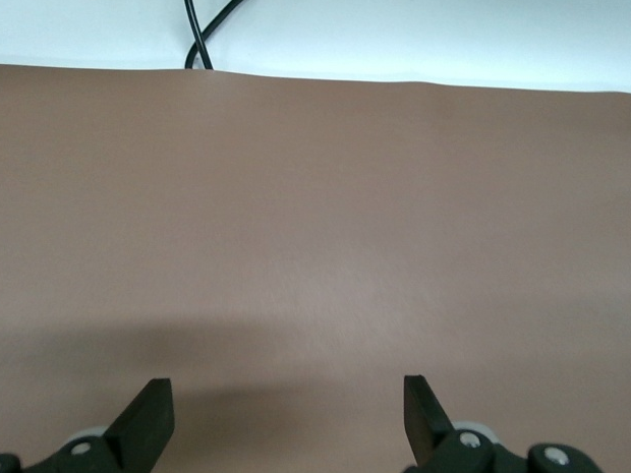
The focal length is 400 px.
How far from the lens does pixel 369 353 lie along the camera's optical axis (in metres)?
0.29

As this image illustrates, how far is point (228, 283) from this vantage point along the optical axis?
289 millimetres

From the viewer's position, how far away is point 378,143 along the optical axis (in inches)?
12.99

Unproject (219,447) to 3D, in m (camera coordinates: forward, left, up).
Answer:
(0.263, 0.065, -0.143)

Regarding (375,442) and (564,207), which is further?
(564,207)

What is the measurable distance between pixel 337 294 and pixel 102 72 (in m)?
0.26

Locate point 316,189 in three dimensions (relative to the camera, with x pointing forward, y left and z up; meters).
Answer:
(0.314, 0.000, 0.037)

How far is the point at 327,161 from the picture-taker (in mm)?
321

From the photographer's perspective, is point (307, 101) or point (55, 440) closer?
point (55, 440)

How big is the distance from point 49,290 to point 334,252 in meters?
0.20

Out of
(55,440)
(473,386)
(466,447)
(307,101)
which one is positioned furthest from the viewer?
(307,101)

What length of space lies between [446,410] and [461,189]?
6.91 inches

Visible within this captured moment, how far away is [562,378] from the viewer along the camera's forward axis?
0.30 m

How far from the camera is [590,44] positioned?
1.328ft

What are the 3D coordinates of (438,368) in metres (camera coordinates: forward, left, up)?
(0.294, -0.092, -0.100)

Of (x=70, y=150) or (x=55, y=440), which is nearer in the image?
(x=55, y=440)

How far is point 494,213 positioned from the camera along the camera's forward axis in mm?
330

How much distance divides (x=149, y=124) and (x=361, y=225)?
0.608 ft

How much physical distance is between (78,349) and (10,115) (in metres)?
0.19

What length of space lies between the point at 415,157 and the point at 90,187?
25.8cm

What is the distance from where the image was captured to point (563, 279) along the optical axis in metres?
0.32

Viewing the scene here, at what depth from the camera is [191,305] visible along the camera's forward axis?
0.28 m

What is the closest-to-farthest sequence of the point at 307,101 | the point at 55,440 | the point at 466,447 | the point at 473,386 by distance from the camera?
the point at 466,447
the point at 55,440
the point at 473,386
the point at 307,101
